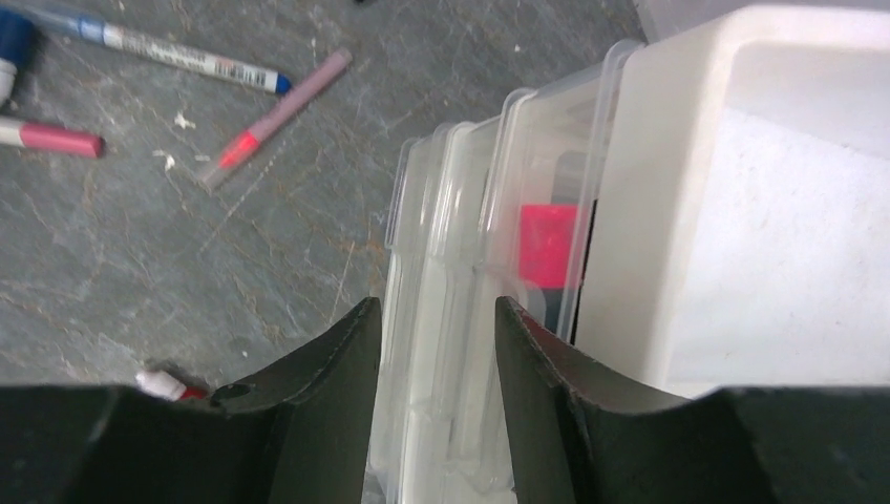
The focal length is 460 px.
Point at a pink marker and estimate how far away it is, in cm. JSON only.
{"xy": [249, 141], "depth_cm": 26.6}
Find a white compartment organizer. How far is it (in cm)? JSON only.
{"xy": [737, 286], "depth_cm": 15.9}
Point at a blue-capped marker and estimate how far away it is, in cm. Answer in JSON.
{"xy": [76, 23], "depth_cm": 23.1}
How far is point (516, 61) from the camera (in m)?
0.34
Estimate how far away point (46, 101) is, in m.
0.24
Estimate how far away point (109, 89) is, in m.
0.24
